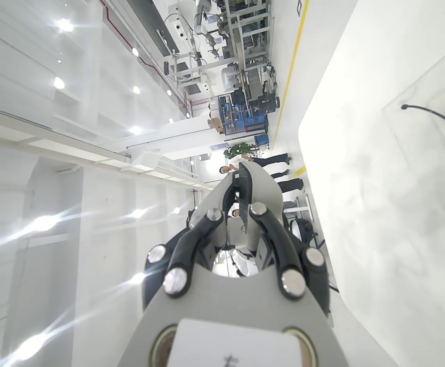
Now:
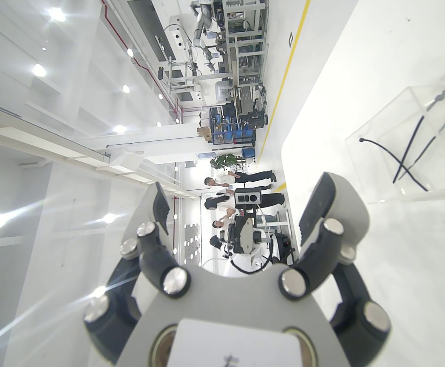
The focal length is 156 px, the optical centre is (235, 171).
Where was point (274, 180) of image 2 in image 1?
[290, 163]
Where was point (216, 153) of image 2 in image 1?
[229, 144]
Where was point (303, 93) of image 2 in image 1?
[317, 66]
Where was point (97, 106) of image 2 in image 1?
[113, 110]
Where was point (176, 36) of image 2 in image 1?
[177, 26]
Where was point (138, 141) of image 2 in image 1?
[154, 139]
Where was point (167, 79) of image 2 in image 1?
[173, 73]
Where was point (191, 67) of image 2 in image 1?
[195, 58]
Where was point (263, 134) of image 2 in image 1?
[275, 118]
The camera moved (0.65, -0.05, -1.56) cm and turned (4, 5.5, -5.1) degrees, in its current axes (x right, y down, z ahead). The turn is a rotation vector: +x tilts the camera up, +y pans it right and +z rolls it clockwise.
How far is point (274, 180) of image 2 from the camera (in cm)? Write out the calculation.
Same point in image 1: (290, 163)
Lens distortion: small
Corrected for the turn = (290, 163) rotated by (-4, -5.5, 5.1) degrees = (274, 178)
Disparity in y = 178 - 180 = -2 px, too small to triangulate
Estimated depth ~ 346.1 cm
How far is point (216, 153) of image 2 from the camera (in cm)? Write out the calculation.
Same point in image 1: (229, 144)
Lens distortion: small
Corrected for the turn = (229, 144) rotated by (-4, -5.5, 5.1) degrees = (216, 154)
Disparity in y = 154 - 153 = 1 px, too small to triangulate
Estimated depth ~ 595.0 cm
